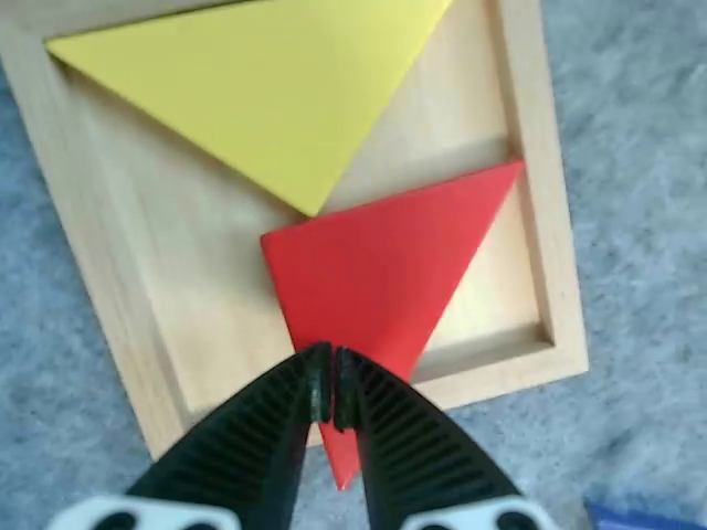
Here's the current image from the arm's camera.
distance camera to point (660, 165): 5.4 in.
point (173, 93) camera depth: 4.5 in.
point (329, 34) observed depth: 4.5 in.
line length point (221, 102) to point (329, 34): 1.1 in.
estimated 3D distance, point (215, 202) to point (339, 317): 1.7 in.
